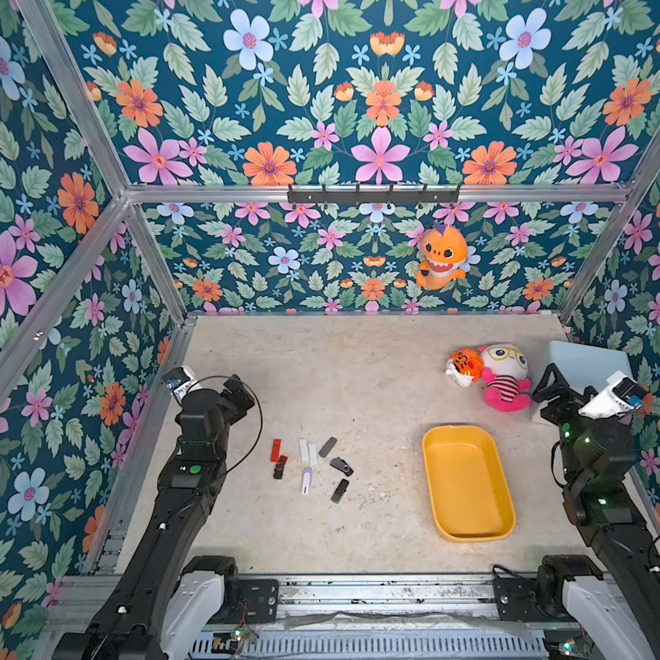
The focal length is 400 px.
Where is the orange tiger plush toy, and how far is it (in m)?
(464, 366), 1.027 m
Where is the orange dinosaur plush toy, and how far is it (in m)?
(444, 252), 0.983 m
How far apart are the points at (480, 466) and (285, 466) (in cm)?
44.7
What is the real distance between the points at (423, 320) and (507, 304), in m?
0.273
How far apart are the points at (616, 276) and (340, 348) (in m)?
0.747
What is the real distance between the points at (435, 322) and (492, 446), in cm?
44.4
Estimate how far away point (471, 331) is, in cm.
118.9
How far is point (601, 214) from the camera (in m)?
1.012
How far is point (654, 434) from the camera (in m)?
0.917
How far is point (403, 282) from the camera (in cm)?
118.6
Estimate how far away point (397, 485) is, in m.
0.897
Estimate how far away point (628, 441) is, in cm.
55.8
